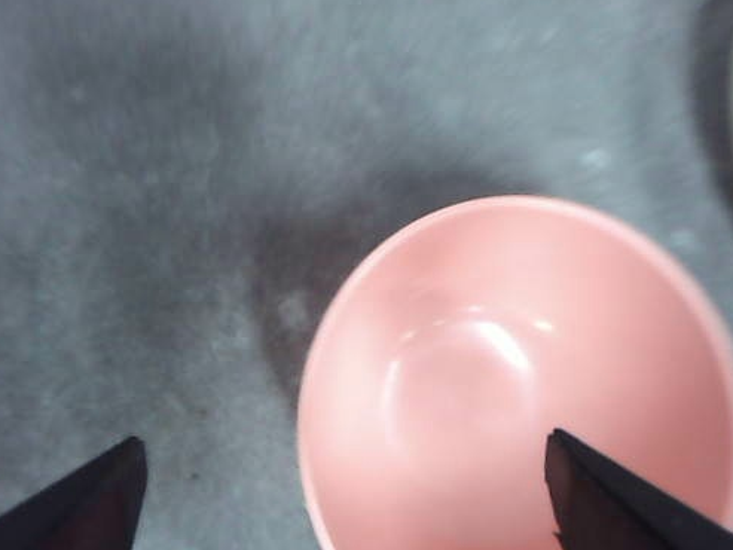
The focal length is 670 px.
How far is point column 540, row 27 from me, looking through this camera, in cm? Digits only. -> 25.1
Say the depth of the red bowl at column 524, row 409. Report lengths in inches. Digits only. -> 8.7
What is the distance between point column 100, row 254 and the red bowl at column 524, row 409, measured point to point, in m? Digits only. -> 0.144
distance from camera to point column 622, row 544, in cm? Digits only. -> 9.3
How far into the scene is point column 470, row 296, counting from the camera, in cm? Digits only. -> 21.6
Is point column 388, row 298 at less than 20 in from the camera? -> yes
